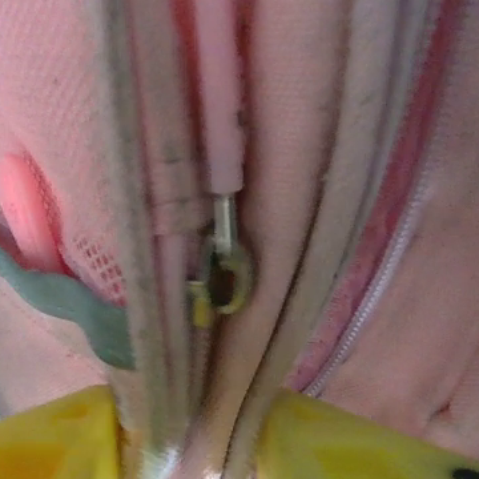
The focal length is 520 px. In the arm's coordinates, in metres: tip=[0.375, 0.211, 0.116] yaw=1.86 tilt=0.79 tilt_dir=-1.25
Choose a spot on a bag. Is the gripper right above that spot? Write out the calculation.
Bag: pixel (292, 104)
Going straight down, the gripper lands at: (189, 410)
Gap right in the image ≈ 0.013 m
Gap up in the image ≈ 0.057 m
Image right, in the arm's axes = (cos(yaw), sin(yaw)) = (cos(1.86), sin(1.86)) = (-0.285, 0.958)
Image up, in the arm's axes = (-sin(yaw), cos(yaw)) = (-0.958, -0.285)
Move = gap right * image right + gap up * image up = 0.013 * (-0.285, 0.958) + 0.057 * (-0.958, -0.285) = (-0.058, -0.004) m
New position = tip + move = (0.375, 0.211) + (-0.058, -0.004) = (0.317, 0.207) m
Length of the move = sqrt((-0.058)^2 + (-0.004)^2) = 0.058 m
Lined up (within 0.02 m)? 0.058 >= 0.02, so no
